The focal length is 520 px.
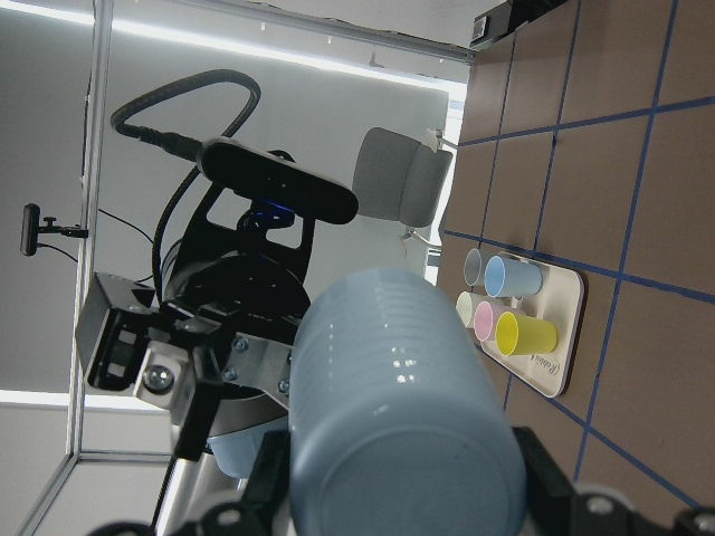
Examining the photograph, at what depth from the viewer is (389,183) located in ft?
7.733

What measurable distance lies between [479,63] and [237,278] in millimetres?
1260

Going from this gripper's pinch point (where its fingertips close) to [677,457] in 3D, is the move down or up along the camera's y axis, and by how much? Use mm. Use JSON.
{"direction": "down", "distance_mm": 175}

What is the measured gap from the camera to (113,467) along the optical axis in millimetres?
1305

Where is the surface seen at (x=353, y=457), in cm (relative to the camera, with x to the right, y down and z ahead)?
(-0.1, 4.2, 11.6)

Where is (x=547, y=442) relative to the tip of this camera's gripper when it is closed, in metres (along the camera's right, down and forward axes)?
(0.311, 0.243, 0.732)

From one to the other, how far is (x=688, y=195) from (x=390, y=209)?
175.6 centimetres

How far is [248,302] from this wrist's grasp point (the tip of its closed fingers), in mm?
120

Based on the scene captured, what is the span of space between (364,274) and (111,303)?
0.086 meters

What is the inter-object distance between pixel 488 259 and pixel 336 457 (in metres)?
0.977

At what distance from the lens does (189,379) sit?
0.164 meters

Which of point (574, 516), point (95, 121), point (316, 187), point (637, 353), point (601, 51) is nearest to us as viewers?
point (574, 516)

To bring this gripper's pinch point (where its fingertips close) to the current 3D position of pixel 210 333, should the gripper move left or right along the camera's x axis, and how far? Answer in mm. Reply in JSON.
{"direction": "left", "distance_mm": 67}

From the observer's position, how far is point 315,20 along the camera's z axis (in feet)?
4.212

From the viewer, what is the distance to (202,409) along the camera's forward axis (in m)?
0.164

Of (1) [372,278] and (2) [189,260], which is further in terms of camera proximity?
(2) [189,260]

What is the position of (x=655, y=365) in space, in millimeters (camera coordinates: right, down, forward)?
(389, 129, 683)

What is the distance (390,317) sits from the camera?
15.6 centimetres

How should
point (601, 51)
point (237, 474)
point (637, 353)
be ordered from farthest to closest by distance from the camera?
point (601, 51), point (637, 353), point (237, 474)

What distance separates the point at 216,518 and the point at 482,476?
59 millimetres

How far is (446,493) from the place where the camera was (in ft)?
0.388

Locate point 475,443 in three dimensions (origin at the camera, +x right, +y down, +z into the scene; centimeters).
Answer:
(2.6, 4.0, 11.7)

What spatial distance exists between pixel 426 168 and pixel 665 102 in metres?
1.613

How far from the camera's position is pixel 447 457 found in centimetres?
11.7

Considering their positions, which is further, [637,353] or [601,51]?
[601,51]

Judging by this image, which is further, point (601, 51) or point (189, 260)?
point (601, 51)

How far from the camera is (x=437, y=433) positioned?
11.6 cm
